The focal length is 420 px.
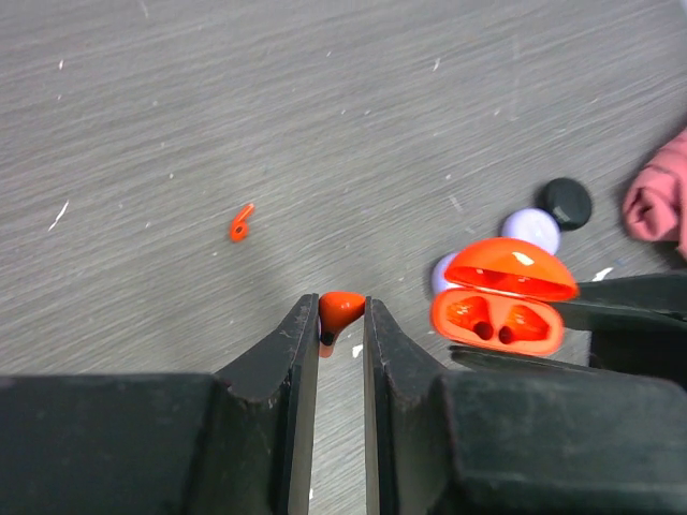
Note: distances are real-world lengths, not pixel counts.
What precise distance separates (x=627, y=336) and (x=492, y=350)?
7.6cm

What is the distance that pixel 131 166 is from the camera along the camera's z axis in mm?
320

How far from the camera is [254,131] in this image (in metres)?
0.345

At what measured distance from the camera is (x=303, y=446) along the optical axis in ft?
0.285

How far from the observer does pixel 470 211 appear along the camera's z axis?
1.209 feet

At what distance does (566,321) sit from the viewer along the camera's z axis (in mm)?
185

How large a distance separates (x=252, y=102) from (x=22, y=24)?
0.185 m

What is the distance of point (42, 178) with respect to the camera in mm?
306

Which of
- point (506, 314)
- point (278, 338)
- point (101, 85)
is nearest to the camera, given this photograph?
point (278, 338)

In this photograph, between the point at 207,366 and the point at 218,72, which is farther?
the point at 218,72

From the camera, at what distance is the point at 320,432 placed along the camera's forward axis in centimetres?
30.8

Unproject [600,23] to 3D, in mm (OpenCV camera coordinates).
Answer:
(275, -253, 445)

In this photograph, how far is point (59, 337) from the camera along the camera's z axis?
0.942 ft

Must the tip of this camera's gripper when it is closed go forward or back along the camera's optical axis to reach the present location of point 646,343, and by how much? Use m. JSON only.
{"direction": "forward", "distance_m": 0.032}

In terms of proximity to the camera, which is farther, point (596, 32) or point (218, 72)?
point (596, 32)

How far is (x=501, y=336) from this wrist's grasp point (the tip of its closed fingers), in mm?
64

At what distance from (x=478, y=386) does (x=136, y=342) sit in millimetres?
309

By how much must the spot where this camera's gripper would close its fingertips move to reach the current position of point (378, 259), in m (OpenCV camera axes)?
(0.030, -0.017, 0.194)

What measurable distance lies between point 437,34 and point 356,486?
401 millimetres

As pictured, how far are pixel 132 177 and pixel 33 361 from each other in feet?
0.475

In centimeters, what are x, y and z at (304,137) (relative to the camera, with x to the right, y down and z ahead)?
(-3.3, -10.2, 35.2)

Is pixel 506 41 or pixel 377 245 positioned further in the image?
pixel 506 41

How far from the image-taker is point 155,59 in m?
0.341

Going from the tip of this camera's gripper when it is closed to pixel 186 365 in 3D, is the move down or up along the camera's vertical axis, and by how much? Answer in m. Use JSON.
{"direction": "down", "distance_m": 0.059}

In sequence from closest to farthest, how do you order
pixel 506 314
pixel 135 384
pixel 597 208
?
pixel 135 384
pixel 506 314
pixel 597 208

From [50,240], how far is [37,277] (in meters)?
0.027

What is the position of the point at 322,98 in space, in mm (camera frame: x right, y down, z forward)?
(-18, -140, 363)
